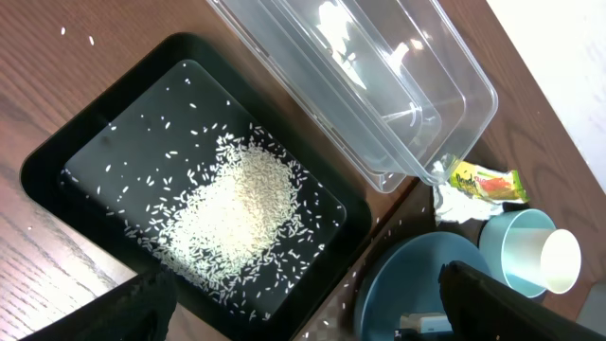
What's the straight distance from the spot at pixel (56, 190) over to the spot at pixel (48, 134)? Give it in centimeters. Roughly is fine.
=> 5 centimeters
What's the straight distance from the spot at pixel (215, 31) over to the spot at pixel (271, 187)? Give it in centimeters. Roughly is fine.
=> 17 centimeters
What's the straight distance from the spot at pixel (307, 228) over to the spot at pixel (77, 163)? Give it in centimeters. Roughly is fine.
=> 23 centimeters
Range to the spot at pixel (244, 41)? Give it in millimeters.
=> 325 millimeters
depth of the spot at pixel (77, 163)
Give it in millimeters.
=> 269 millimeters
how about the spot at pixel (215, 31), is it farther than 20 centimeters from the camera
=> yes
